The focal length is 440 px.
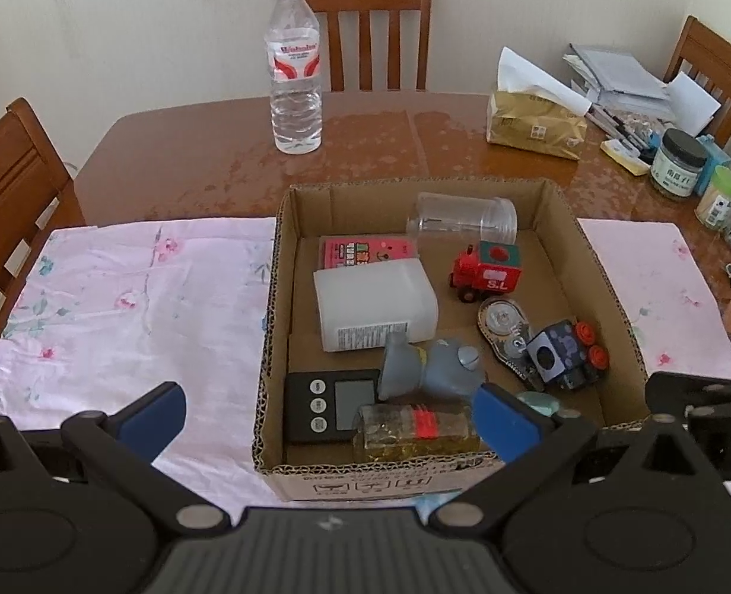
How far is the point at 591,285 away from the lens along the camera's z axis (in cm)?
32.5

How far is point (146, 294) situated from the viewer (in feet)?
1.246

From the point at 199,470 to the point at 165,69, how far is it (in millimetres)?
1290

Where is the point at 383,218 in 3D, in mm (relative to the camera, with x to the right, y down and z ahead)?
(16, -72, 404)

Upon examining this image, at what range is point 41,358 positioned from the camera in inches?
12.98

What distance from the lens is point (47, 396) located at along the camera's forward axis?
30.6 centimetres

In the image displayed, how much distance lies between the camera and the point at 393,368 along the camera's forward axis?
0.272 m

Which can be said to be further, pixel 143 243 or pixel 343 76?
pixel 343 76

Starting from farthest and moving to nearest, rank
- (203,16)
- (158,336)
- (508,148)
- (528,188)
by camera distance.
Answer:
(203,16) > (508,148) > (528,188) > (158,336)

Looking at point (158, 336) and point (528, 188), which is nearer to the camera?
point (158, 336)

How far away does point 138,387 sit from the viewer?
0.319 m

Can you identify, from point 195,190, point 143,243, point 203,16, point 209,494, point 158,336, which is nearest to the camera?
point 209,494

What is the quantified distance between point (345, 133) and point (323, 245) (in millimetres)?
238

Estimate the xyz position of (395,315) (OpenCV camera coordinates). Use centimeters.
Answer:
(2.0, 1.3, 30.1)

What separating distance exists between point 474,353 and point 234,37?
122.2cm

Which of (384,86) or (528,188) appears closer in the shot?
(528,188)

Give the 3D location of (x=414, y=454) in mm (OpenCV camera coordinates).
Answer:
(29, 90, 241)

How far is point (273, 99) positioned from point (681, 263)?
0.518m

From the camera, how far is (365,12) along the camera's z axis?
102.6 cm

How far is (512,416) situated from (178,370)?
0.292 metres

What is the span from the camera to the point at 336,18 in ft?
3.369

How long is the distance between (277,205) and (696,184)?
56.9 centimetres

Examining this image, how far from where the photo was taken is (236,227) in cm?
43.5
